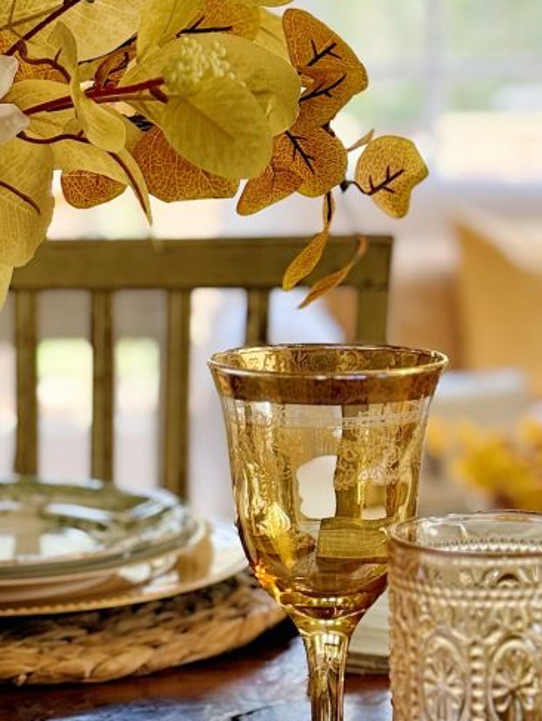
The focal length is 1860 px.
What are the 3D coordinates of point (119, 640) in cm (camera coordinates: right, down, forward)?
(-8, 15, 102)

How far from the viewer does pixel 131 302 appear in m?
3.90

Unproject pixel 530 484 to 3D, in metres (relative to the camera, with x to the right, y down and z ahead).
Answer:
(0.42, 0.20, 3.00)

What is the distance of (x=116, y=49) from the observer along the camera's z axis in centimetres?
74

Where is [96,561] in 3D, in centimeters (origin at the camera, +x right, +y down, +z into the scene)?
(-10, 12, 108)

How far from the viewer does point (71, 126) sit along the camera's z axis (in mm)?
738

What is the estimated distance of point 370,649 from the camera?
101 cm

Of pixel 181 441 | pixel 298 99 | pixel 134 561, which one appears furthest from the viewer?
pixel 181 441

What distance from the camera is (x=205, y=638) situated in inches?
39.9

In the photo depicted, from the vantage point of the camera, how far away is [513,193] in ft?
13.9

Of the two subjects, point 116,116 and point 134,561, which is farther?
point 134,561

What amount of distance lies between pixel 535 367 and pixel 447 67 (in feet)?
3.61

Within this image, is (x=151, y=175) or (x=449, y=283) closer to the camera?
(x=151, y=175)

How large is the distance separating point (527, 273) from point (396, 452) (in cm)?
333

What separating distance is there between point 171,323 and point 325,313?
85.3 inches

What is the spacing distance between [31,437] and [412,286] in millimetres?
2437

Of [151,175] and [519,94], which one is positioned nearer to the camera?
[151,175]

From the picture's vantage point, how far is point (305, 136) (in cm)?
77

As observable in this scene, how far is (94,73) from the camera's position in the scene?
0.73m

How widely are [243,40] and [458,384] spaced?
2.98 m

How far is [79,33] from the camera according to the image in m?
0.77

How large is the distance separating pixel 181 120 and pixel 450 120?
4205 millimetres

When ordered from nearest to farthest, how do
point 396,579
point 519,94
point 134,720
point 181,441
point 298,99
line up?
1. point 396,579
2. point 298,99
3. point 134,720
4. point 181,441
5. point 519,94
